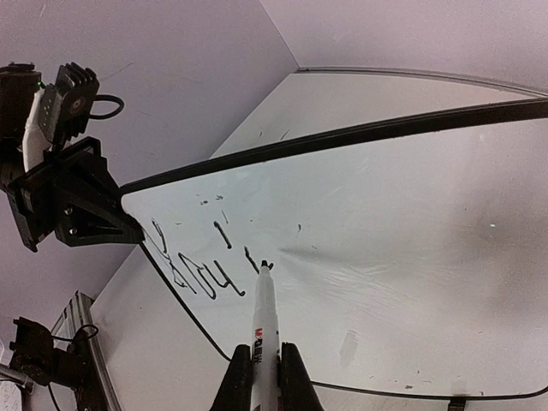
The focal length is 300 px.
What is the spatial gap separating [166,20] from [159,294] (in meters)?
0.511

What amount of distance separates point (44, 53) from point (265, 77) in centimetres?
48.2

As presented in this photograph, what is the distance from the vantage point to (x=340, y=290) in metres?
0.150

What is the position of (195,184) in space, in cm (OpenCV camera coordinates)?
(-3.8, -1.2, 15.4)

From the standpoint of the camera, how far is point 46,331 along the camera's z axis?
14.01 inches

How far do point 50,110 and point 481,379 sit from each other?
0.345 meters

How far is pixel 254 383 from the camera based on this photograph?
8.0cm

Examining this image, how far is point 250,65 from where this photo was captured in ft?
2.037

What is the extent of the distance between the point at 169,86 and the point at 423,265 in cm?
55.8

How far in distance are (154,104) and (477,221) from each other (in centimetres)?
56.6

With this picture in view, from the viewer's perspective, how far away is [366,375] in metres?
0.190

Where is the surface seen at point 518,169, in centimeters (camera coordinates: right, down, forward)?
(8.9, -1.3, 7.8)

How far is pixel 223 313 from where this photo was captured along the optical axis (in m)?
0.223

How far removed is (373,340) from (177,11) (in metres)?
0.623

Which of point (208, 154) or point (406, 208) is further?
point (208, 154)

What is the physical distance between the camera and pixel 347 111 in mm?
467

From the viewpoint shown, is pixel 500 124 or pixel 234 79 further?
pixel 234 79

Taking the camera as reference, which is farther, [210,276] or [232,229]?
[210,276]

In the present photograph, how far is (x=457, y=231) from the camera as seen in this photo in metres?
0.103

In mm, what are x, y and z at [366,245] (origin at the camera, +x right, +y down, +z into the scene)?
(44, 17, 127)

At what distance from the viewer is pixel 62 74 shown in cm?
14.9

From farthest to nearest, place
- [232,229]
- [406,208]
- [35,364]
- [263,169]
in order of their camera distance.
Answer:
[35,364], [232,229], [263,169], [406,208]

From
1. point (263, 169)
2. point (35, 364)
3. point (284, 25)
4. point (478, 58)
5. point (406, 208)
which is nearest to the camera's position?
point (406, 208)
